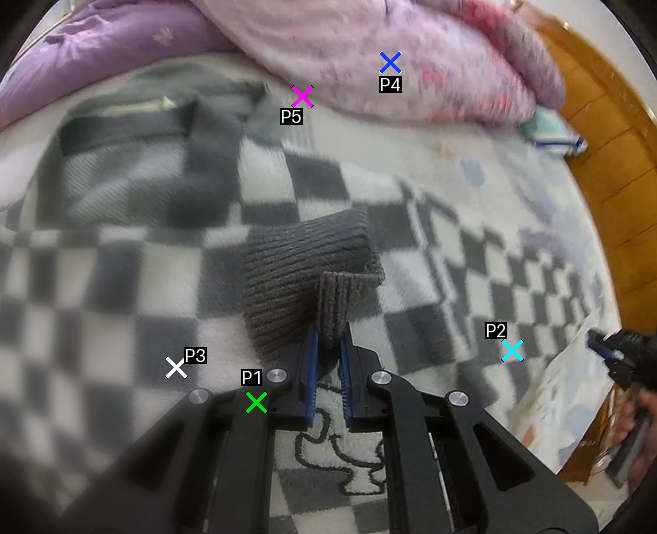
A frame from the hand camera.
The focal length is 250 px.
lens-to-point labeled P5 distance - 29.3 centimeters
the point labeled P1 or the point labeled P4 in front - the point labeled P1
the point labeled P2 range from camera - 23.1 centimeters
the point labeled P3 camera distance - 12.8 centimeters
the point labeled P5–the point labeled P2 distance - 43.4 centimeters
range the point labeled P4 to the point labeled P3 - 42.4 centimeters
